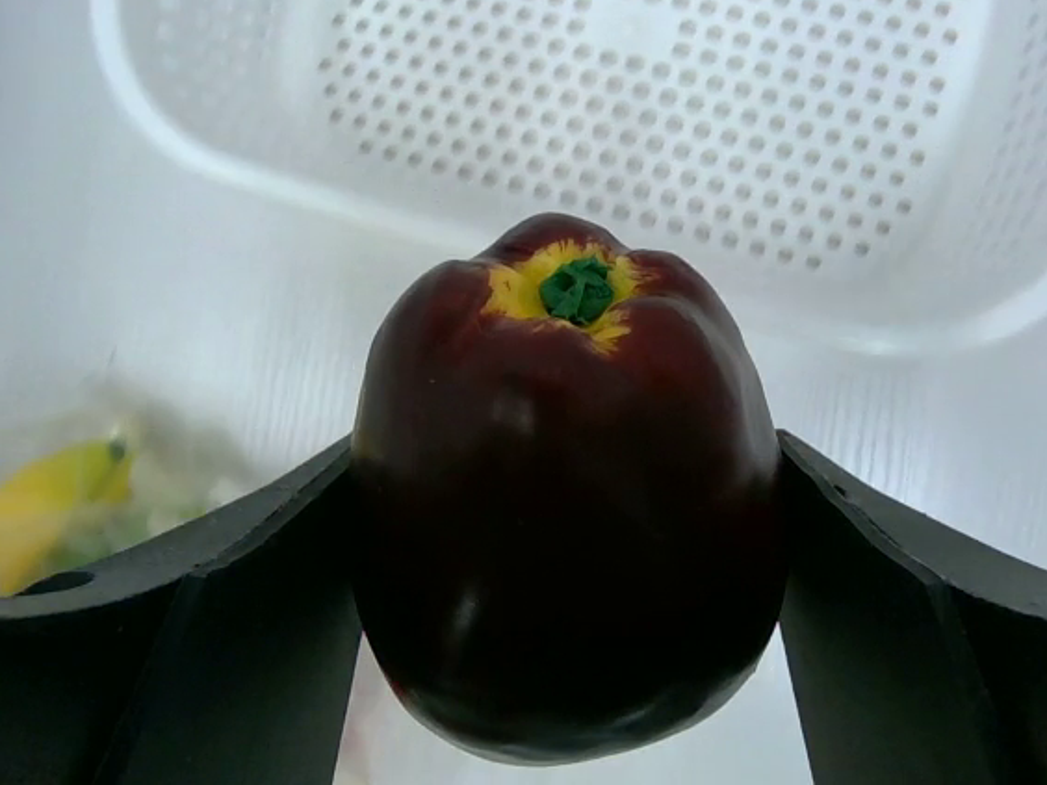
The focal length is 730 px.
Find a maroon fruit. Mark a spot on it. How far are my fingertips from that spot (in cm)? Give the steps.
Where the fingertips would meet: pixel (573, 444), depth ≈ 14.9 cm
Maroon fruit: pixel (555, 600), depth ≈ 9.0 cm
Forward = object depth − fingertip depth = 9.0 − 14.9 = -5.9 cm
Right of the fingertips ≈ -0.1 cm
Down from the fingertips ≈ 1.1 cm
Distance = √(forward² + right² + down²) = √((-5.9)² + (-0.1)² + 1.1²) = 6.0 cm
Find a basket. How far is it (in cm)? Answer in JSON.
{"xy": [1038, 294], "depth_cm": 21.5}
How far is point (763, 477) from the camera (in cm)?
11.0
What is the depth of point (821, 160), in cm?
30.3
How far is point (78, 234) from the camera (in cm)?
34.0
